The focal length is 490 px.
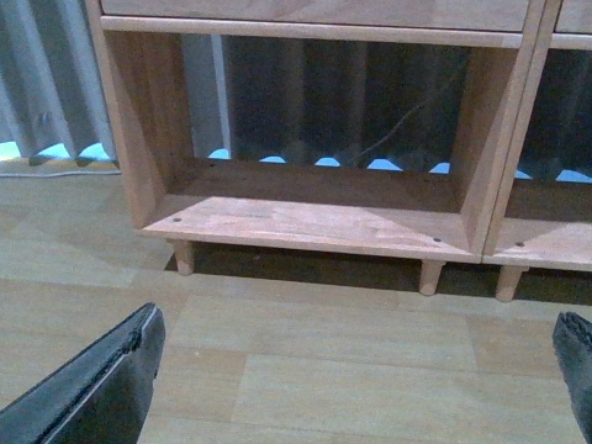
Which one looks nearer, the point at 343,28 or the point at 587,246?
the point at 343,28

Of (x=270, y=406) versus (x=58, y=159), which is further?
(x=58, y=159)

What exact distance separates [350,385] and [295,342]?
116 millimetres

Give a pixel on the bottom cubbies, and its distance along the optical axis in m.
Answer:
(315, 210), 0.934 m

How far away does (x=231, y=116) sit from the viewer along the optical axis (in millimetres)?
1064

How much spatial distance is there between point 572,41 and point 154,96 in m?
0.649

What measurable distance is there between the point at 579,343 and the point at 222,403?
0.669m

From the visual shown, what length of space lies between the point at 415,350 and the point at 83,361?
2.475 feet

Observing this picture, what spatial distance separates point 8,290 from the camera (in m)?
0.887

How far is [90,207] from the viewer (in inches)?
42.18

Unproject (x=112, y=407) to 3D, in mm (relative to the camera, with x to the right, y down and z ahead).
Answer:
(-30, 31, 82)

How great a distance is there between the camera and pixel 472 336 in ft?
2.627

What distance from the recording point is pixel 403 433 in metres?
0.659

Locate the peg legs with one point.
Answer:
(181,257)

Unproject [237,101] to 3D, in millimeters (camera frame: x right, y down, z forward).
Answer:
(-123, -255, 1048)

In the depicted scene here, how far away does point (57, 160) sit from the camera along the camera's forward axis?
118.2 centimetres

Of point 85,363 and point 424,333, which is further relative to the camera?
point 424,333

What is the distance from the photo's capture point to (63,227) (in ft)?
3.333

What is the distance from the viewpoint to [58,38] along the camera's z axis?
1042 millimetres

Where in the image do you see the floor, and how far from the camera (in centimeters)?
(45, 241), 98.0 centimeters
